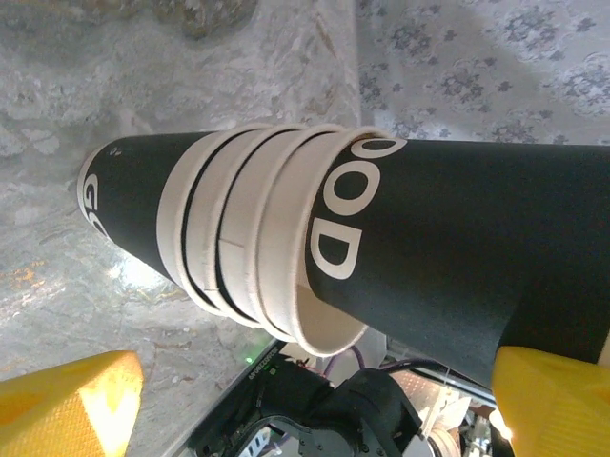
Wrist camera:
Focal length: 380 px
The point at 516,78 vs the point at 122,322, which is nearer the lens? Reply in plain English.
=> Looks like the point at 122,322.
The point at 317,412 vs the lowest cup located at 133,219, which is nearer the lens? Reply in plain English.
=> Looks like the lowest cup located at 133,219.
The point at 255,407 vs the point at 264,70, which is nearer the lens? Reply in plain English.
=> Looks like the point at 264,70.
The point at 313,14 vs the point at 560,419, which is nearer the lens? Reply in plain English.
=> Looks like the point at 560,419.
